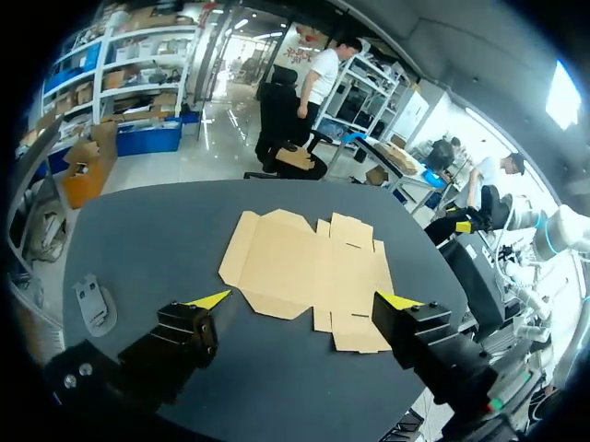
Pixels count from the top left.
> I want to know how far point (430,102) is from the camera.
291.5 cm
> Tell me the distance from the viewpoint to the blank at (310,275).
38.8 cm
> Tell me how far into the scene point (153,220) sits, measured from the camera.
31.8 cm
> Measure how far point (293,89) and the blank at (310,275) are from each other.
154.0 cm
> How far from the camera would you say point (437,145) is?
288.6 cm
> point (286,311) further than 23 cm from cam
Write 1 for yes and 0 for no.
1
